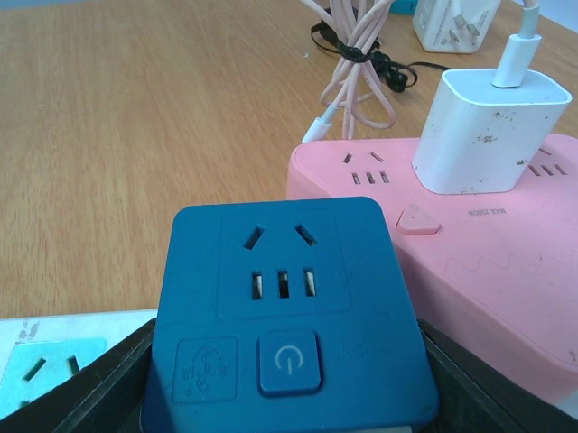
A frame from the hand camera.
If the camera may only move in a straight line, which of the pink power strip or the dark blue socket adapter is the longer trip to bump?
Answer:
The pink power strip.
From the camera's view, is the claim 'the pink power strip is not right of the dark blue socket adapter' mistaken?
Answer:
Yes.
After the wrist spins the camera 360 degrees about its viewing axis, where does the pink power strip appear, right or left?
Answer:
Right.
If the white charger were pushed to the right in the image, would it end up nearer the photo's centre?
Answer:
No.
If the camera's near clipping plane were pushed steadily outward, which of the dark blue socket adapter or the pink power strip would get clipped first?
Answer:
The dark blue socket adapter.
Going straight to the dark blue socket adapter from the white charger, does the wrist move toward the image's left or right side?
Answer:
Left.
